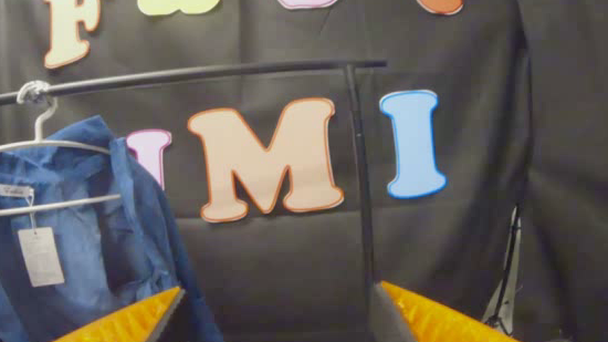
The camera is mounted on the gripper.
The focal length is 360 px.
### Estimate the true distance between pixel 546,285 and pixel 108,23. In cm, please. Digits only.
155.4

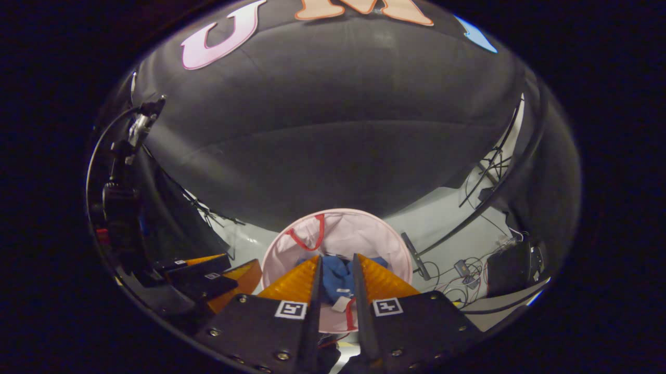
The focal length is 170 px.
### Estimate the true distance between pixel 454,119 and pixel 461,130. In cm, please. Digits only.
5.9

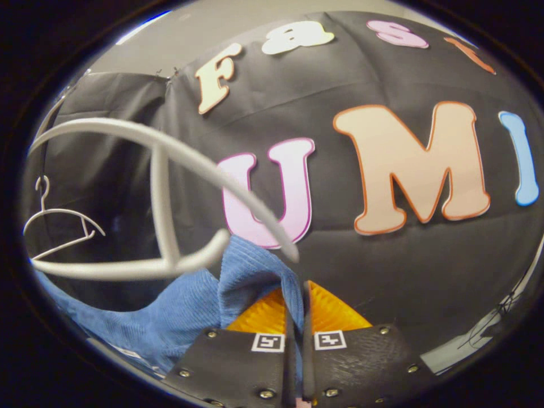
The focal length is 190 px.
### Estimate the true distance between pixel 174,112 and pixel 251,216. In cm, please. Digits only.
69.9

